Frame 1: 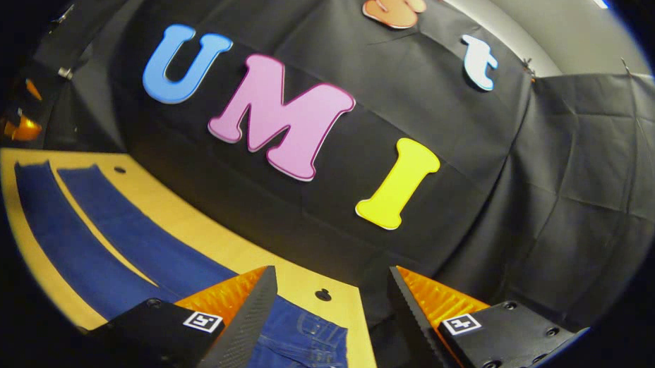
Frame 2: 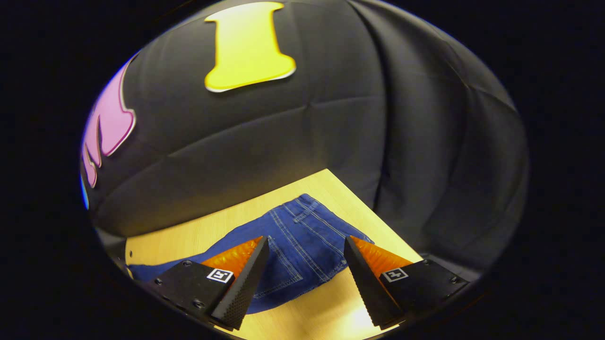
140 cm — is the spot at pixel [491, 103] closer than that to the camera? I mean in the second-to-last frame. yep
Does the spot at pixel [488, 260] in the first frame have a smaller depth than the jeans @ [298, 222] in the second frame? nope
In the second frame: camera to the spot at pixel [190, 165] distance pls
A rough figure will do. 21 cm
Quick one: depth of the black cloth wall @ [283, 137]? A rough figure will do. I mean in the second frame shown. 26 cm
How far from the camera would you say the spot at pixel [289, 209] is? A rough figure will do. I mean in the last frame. 25 cm
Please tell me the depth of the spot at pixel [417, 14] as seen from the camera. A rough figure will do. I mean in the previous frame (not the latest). 51 cm
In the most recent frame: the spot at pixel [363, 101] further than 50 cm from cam nope
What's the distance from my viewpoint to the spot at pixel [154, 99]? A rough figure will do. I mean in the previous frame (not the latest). 54 cm
